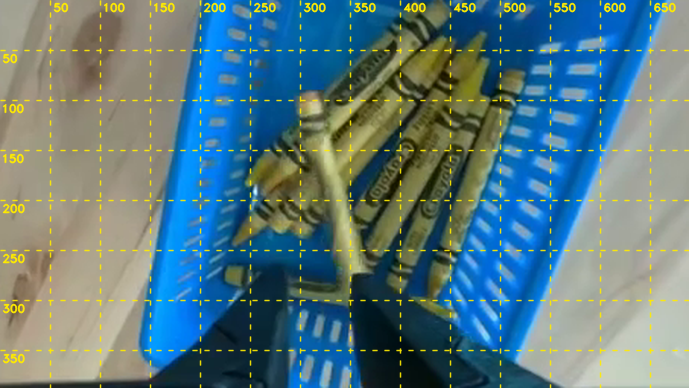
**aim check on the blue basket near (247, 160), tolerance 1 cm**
No

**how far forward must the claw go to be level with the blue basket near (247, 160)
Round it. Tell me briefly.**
9 cm ahead.

